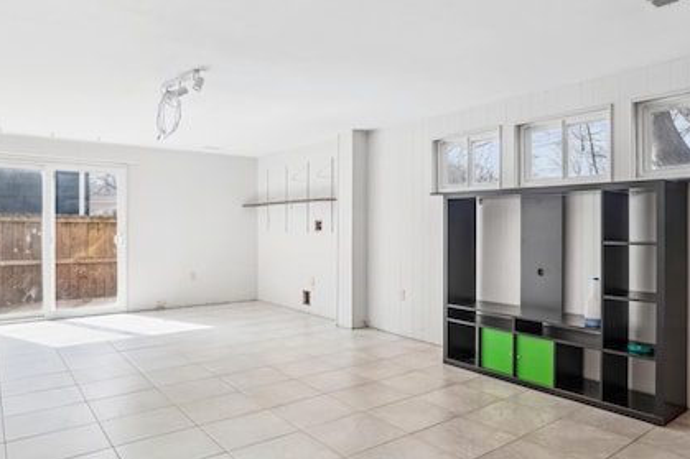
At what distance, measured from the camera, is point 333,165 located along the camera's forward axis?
23.6 ft

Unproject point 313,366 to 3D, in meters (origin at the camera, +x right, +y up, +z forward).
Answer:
(-0.27, -1.30, 4.85)

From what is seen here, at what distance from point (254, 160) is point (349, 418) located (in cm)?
650

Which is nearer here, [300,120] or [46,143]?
[300,120]

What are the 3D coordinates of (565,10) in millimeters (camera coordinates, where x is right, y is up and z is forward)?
(1282, 1266, 2792)

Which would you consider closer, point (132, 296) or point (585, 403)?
point (585, 403)

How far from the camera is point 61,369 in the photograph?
4995 mm

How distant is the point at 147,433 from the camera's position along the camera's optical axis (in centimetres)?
339

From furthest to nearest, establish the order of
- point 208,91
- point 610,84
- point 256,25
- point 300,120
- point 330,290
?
point 330,290
point 300,120
point 208,91
point 610,84
point 256,25

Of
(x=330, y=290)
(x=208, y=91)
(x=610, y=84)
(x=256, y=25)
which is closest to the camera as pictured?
(x=256, y=25)

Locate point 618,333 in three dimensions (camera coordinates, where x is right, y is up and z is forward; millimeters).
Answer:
(2048, -778, 3551)

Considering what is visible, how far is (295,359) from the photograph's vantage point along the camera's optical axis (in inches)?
201

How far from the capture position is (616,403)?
3422 mm

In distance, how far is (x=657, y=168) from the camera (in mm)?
3588

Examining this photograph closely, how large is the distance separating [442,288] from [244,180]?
4.96 metres

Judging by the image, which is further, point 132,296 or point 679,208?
point 132,296

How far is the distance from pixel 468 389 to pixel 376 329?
2376 mm

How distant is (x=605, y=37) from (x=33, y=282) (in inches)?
302

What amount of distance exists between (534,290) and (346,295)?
278 centimetres

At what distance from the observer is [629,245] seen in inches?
143

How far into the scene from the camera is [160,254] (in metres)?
8.38

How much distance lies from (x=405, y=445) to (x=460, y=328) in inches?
79.7

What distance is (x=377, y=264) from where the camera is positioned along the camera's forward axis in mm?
6292
